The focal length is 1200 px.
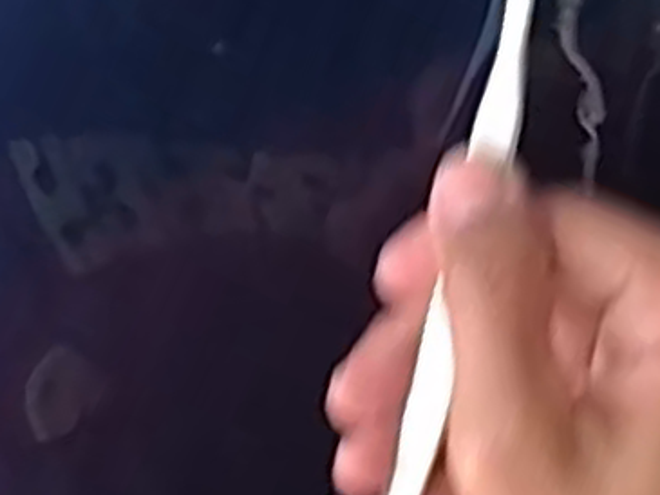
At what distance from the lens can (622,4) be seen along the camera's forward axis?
24.8cm

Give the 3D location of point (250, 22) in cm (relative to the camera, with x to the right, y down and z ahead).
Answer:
(-3.4, -9.9, 53.7)

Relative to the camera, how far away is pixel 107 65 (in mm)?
562

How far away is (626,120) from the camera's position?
266mm

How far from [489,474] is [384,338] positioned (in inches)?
2.05

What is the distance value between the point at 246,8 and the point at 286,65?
0.099 ft

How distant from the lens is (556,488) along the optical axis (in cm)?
22.0

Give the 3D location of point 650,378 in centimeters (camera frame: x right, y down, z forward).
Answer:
(6.1, 2.5, 22.4)

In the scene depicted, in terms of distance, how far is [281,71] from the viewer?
21.35 inches

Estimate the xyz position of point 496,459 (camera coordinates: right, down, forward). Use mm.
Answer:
(31, 40, 225)

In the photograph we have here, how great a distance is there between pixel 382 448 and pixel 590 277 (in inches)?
2.63

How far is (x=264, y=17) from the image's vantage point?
1.754ft

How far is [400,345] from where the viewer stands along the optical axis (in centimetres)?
27.0

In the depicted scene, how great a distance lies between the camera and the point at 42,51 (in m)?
0.566

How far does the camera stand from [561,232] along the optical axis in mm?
244
